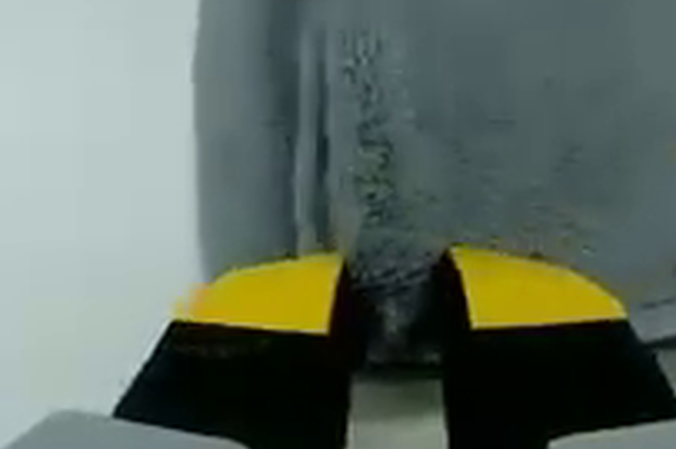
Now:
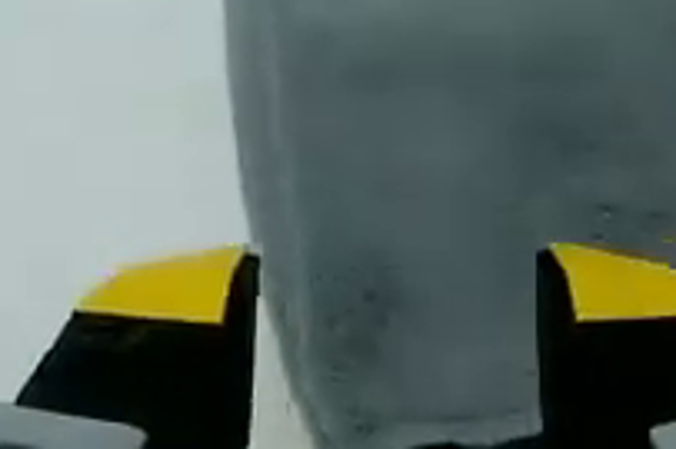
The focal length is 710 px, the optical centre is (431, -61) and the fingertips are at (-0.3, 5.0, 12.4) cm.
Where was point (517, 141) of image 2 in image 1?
[569, 18]
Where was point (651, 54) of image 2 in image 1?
out of view
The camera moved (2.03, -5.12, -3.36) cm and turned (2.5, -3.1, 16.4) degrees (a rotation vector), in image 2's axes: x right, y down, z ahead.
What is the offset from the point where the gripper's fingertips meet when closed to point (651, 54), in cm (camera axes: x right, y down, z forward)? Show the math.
Match in image 1: out of view, so can't triangulate
Depth by eye ~ 25.1 cm
Right of the camera ~ 8.1 cm
Down from the camera ~ 4.3 cm
From the fingertips = (right, down, depth) - fingertips = (8.1, 4.3, 25.1) - (-0.3, 5.0, 12.4) = (8.4, -0.7, 12.7) cm
Between the fingers? no
